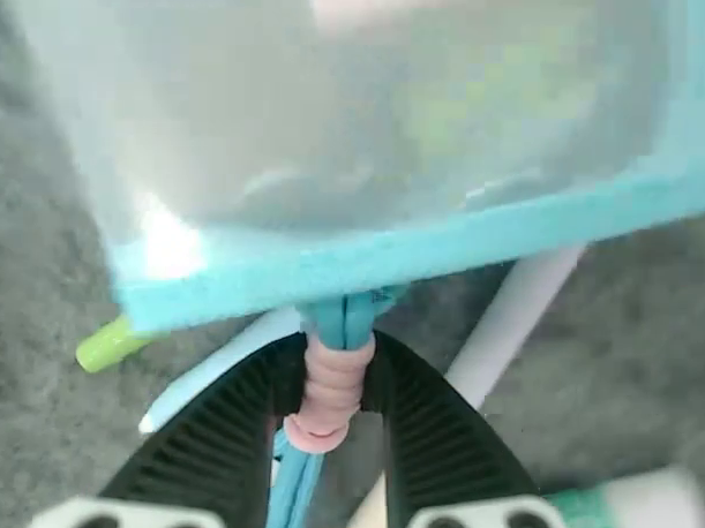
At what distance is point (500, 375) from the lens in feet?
0.47

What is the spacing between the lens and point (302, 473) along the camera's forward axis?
0.14 m

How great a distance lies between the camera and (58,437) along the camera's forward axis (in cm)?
15.9

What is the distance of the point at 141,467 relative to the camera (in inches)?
3.33

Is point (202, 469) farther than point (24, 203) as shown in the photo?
No

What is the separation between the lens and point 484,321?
139 mm

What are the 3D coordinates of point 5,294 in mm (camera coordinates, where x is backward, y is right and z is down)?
(-144, -95, 8)

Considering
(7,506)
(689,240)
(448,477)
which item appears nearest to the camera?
(448,477)

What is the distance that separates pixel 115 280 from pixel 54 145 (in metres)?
0.04

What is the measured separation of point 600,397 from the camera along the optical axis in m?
0.15

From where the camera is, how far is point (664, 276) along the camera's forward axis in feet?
0.44

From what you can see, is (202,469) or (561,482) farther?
(561,482)

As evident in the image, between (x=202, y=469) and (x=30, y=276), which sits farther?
(x=30, y=276)

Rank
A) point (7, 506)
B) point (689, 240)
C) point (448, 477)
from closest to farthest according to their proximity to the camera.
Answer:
point (448, 477)
point (689, 240)
point (7, 506)

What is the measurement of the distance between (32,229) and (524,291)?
12.9 cm

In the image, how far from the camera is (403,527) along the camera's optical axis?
0.255ft

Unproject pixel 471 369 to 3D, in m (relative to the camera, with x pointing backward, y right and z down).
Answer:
(-0.142, 0.032, 0.028)

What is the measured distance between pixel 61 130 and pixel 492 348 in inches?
4.81

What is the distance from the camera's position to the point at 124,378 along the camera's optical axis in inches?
5.98

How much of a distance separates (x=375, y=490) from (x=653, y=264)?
100mm

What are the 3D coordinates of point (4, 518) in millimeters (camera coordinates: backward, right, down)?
(-171, -114, 83)

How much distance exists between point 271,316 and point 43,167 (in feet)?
0.23

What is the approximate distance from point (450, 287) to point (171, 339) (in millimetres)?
79
